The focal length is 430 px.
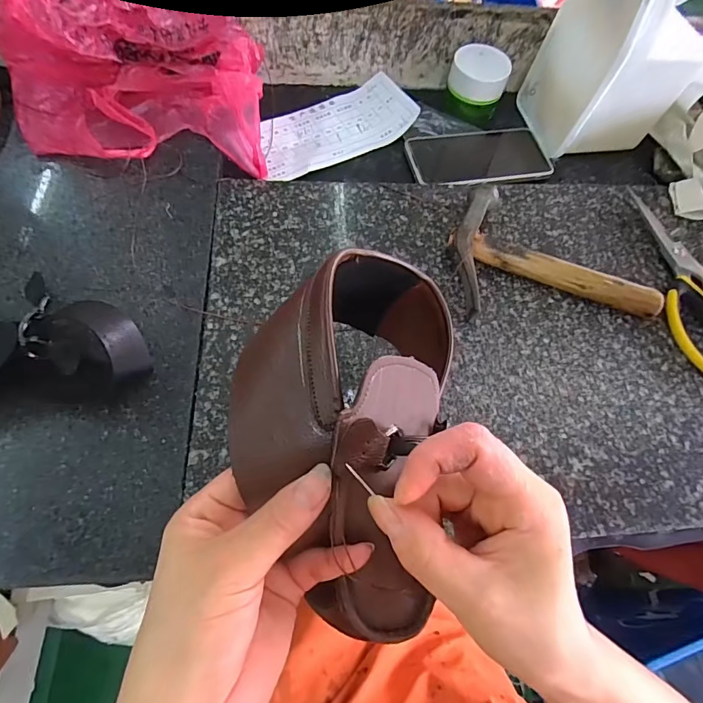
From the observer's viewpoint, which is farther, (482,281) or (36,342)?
(482,281)

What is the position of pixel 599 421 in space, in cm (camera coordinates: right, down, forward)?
(20.3, 5.7, 35.3)

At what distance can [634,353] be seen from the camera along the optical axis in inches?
15.10

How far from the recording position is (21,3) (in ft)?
1.306

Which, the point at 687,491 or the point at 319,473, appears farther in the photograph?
the point at 687,491

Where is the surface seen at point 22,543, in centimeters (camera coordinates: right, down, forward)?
(-22.0, 12.8, 28.9)

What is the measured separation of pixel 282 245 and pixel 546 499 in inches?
12.58

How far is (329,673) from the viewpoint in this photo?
381 millimetres

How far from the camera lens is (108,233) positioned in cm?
40.2

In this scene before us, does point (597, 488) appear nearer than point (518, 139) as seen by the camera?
Yes

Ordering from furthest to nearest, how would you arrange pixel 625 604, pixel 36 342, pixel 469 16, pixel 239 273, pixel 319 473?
1. pixel 625 604
2. pixel 469 16
3. pixel 239 273
4. pixel 36 342
5. pixel 319 473

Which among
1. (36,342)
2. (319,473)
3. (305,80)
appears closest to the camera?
(319,473)

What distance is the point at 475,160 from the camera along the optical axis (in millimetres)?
597

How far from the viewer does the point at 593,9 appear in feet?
1.405

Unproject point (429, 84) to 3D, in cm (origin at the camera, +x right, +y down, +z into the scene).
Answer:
(9.9, -33.9, 54.8)

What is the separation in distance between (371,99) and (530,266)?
29.4 centimetres

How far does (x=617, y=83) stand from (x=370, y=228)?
28.3 centimetres

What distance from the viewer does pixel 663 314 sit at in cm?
39.6

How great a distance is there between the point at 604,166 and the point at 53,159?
608mm

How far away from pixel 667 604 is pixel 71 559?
889 mm

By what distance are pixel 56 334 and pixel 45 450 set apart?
0.285 ft

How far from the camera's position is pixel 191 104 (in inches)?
18.74

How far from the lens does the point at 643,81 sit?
17.49 inches
